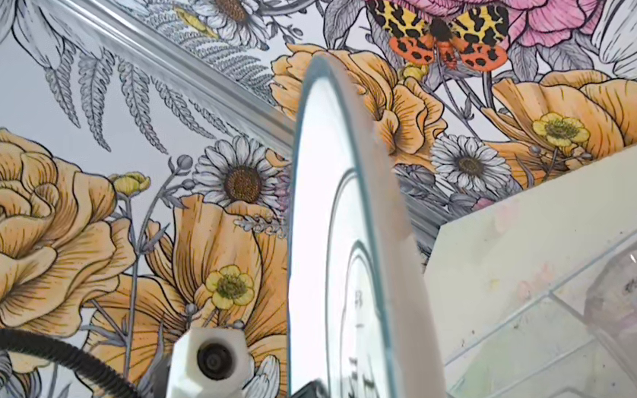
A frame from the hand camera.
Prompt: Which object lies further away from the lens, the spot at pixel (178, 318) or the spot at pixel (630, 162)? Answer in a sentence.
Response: Between the spot at pixel (178, 318) and the spot at pixel (630, 162), the more distant from the lens is the spot at pixel (178, 318).

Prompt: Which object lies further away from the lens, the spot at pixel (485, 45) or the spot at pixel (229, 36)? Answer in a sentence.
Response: Between the spot at pixel (485, 45) and the spot at pixel (229, 36), the more distant from the lens is the spot at pixel (229, 36).

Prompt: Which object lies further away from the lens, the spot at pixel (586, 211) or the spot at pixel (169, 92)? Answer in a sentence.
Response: Between the spot at pixel (586, 211) and the spot at pixel (169, 92), the more distant from the lens is the spot at pixel (169, 92).

